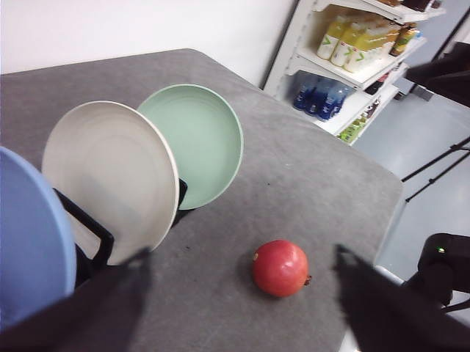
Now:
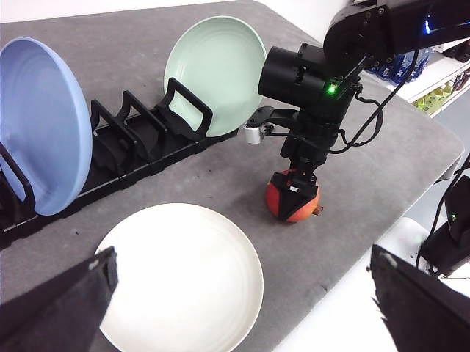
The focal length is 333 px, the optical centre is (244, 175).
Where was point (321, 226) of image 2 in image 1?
[309, 292]
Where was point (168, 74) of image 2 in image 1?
hidden
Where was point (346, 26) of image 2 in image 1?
moved
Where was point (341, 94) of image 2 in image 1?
moved
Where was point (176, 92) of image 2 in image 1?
hidden
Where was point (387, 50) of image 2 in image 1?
moved
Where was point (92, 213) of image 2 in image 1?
hidden
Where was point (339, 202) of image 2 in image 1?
[319, 261]
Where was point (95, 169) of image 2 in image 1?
hidden
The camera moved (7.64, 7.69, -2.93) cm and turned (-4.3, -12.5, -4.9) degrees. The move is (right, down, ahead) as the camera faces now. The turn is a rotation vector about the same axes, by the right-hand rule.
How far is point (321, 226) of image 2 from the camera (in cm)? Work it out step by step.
Same point in image 1: (309, 292)
Lens distortion: small
Corrected for the turn = (309, 292) rotated by (4.3, 12.5, 4.9) degrees = (376, 280)
Parallax in x = 376 - 321 = 55 px
Pixels from centre = 376 - 244 = 132 px
Depth = (focal length × move right - pixels from centre × move ahead) / parallax = (333 × 7.64 - 132 × (-2.93)) / 55 = (2544.12 - (-386.76)) / 55 = 2930.88 / 55 = 53.3 cm
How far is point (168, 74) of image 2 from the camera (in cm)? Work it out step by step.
Same point in image 1: hidden, so can't triangulate
Depth by eye ≈ 60.4 cm
